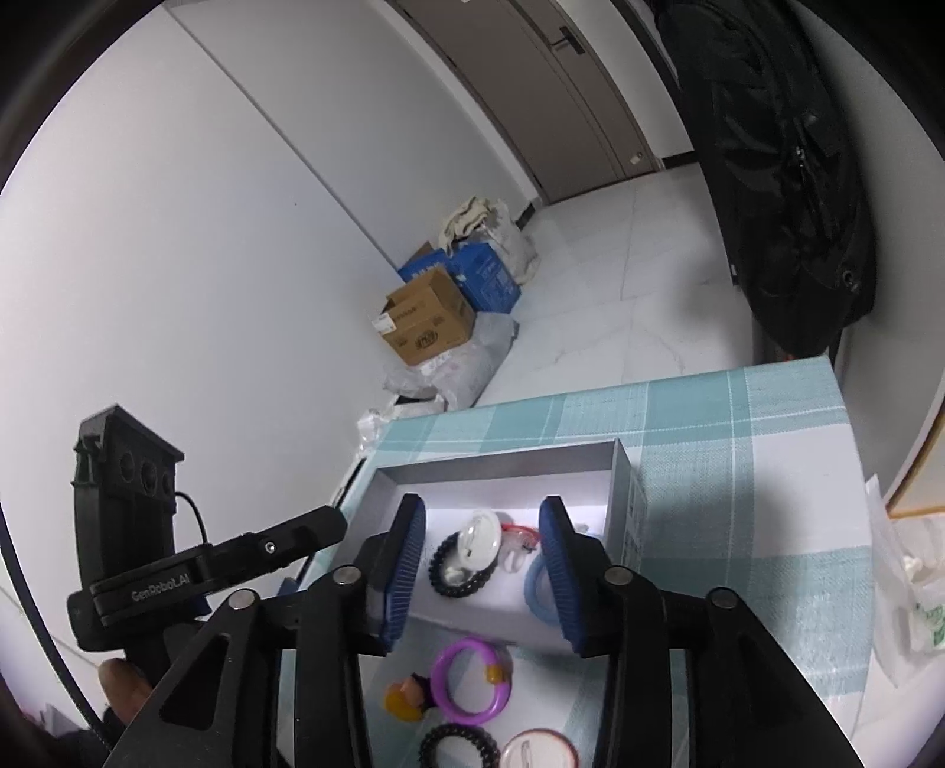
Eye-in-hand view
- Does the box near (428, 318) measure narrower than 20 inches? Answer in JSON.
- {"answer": true}
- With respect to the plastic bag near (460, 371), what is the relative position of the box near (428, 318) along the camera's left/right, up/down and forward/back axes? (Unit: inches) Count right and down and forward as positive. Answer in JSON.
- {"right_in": -4.1, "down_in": -6.7, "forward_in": 0.7}
